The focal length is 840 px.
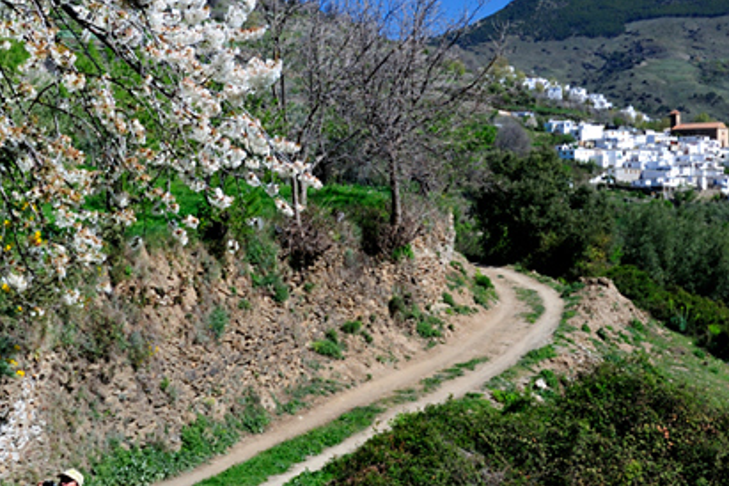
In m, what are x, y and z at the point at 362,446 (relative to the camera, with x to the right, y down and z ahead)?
(-0.01, 2.82, 11.81)

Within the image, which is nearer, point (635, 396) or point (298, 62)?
point (635, 396)

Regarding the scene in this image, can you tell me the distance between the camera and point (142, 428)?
12.3 m

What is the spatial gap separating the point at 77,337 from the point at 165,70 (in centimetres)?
775

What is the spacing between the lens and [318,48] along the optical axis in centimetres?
1852

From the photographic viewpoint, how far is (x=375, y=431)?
13963 mm

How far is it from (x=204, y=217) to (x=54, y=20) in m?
10.9

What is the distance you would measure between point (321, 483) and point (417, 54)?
11.3m

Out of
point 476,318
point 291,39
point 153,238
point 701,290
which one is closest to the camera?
point 153,238

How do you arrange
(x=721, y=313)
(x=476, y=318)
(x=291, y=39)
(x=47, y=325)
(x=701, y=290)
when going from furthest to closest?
(x=701, y=290) > (x=721, y=313) > (x=476, y=318) > (x=291, y=39) > (x=47, y=325)

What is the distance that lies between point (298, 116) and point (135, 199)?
44.7 ft

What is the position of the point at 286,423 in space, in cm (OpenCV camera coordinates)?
(-132, 309, 1464)

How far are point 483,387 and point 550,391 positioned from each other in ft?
4.74

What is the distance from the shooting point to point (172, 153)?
4783 mm

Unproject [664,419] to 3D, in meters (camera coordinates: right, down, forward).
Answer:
(4.78, 2.81, 13.26)

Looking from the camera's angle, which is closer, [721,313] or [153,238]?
[153,238]

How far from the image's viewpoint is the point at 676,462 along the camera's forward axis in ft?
40.8

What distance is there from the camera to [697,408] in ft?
44.4

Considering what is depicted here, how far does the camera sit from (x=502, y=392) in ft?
52.3

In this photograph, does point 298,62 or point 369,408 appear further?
point 298,62

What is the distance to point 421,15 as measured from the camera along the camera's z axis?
766 inches

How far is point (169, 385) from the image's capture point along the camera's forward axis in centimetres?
1291

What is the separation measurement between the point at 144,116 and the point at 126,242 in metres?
7.98
